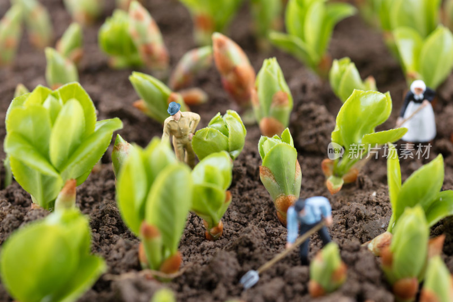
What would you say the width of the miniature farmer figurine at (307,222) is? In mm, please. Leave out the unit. 10
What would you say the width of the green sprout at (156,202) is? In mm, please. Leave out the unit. 15
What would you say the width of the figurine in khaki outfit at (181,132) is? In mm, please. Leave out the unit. 9
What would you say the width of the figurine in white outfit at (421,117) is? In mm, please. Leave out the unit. 10
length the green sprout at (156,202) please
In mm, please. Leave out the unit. 27
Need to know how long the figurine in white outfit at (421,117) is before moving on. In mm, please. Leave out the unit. 18
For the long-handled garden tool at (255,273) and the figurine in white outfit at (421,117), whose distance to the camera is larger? figurine in white outfit
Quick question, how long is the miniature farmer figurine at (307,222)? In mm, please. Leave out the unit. 15
